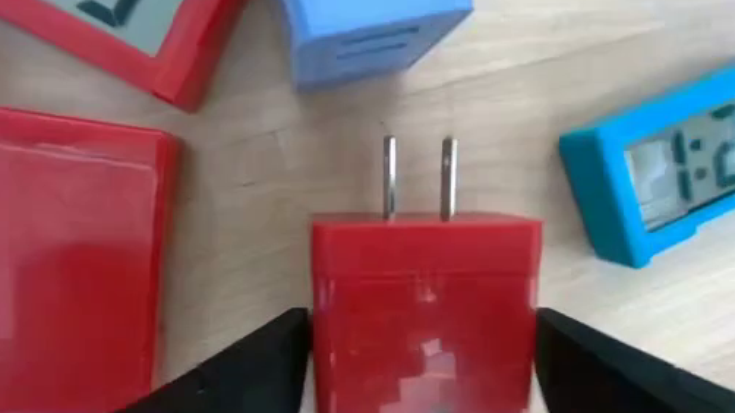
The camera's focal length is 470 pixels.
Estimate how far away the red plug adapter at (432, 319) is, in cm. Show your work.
Real size ≈ 4.2 cm
Endpoints: (314, 322), (535, 318)
Size in pixels = √((535 − 314)² + (322 − 318)²) = 221 px
Distance = focal length × real size ÷ size in pixels = 470 × 4.2 ÷ 221 = 8.9 cm
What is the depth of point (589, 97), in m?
0.12
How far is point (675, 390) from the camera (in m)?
0.07
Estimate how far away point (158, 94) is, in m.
0.09
